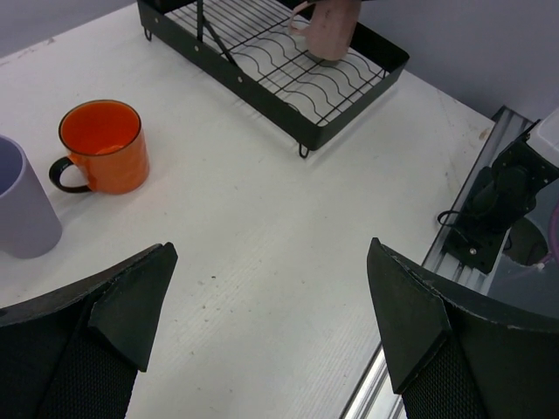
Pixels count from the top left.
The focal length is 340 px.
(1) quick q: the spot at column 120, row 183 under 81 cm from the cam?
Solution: Yep.
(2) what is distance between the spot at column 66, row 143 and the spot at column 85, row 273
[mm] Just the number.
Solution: 147
